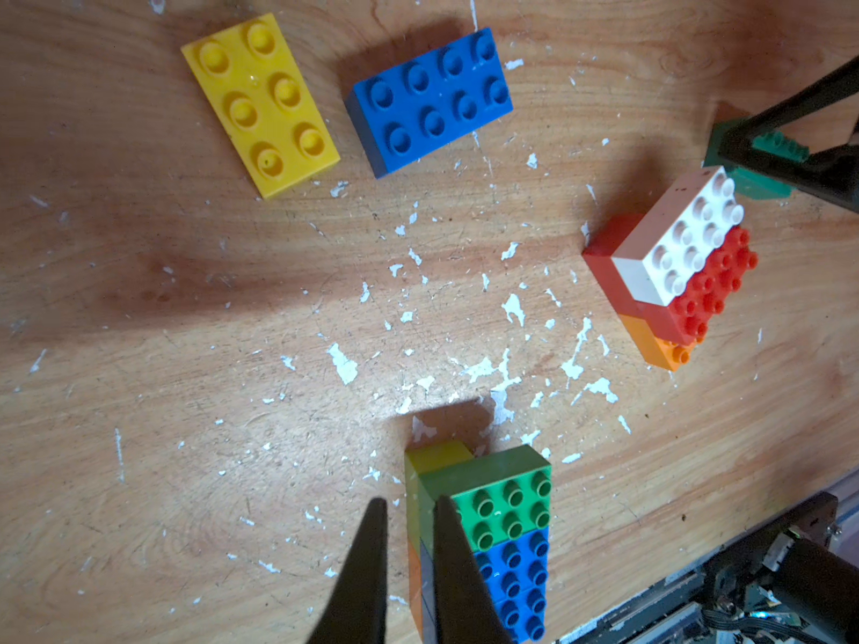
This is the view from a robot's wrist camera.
Is the yellow brick at pixel (241, 61) closer to the image's left edge than to its right edge?

yes

After a horizontal mirror of the image, is the lime-green studded plastic brick at pixel (499, 486) found to the right or left of the yellow brick at pixel (241, 61)?

left

